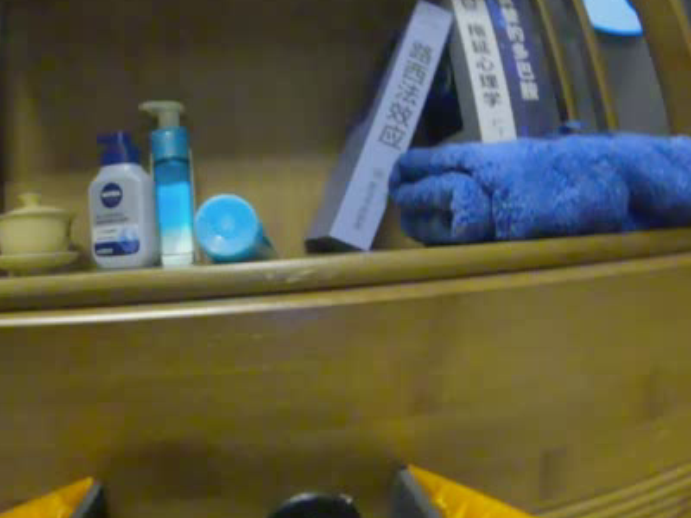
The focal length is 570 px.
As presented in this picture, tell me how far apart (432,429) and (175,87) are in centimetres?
53.4

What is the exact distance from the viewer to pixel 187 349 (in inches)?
5.90

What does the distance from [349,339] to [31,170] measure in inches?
20.65

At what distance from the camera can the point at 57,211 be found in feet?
1.478

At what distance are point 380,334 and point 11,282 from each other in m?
0.163

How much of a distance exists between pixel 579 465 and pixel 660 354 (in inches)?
2.12

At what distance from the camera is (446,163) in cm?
30.2

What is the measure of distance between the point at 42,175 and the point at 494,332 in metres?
0.539

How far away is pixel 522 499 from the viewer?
0.564 feet

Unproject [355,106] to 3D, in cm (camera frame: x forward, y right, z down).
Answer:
(60.9, 1.5, -19.4)

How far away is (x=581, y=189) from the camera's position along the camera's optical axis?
256mm

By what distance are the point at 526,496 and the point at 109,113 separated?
0.568 meters

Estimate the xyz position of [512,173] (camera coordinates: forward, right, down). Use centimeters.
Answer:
(25.8, 8.0, -4.6)

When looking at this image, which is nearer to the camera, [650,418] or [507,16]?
[650,418]

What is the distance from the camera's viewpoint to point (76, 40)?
21.61 inches

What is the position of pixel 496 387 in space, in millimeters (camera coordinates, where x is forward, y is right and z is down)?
(168, 48, 45)

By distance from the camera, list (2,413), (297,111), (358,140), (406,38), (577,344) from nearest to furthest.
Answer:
(2,413) < (577,344) < (406,38) < (358,140) < (297,111)

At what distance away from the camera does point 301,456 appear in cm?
15.6

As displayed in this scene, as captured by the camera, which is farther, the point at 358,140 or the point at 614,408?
the point at 358,140

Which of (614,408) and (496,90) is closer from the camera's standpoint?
(614,408)

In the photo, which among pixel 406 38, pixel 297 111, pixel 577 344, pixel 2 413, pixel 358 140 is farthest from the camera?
pixel 297 111

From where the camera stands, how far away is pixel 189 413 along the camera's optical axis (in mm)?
150

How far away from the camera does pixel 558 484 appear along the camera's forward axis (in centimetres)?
17.4
